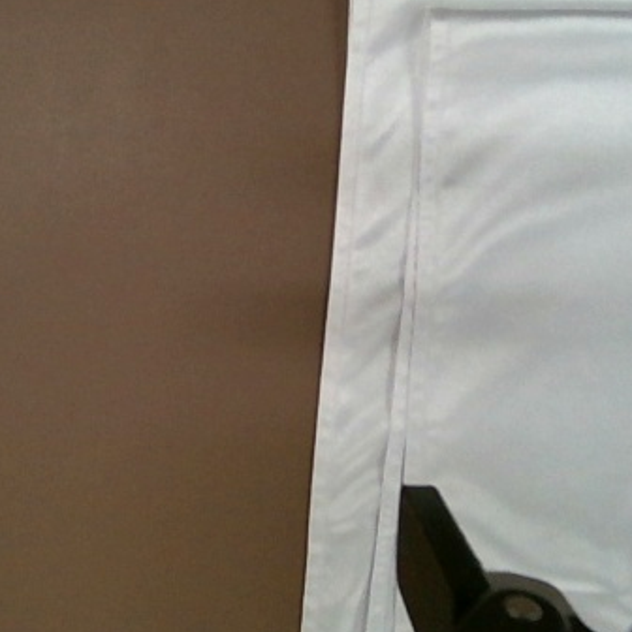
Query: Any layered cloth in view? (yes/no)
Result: yes
